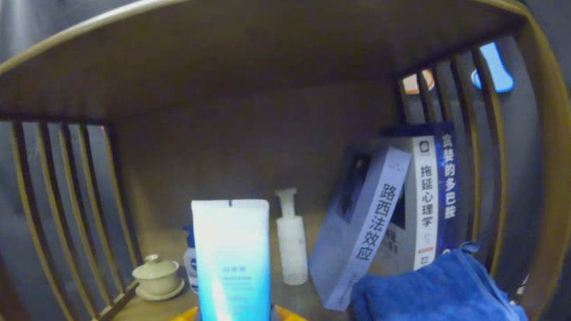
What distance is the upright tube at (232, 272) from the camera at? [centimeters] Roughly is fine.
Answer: Around 11 cm.
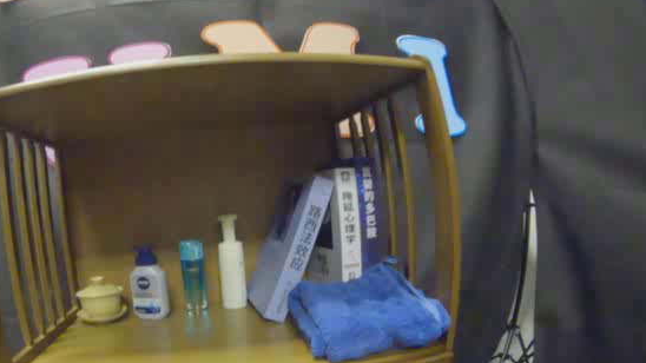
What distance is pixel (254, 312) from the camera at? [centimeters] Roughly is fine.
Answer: Around 60 cm.
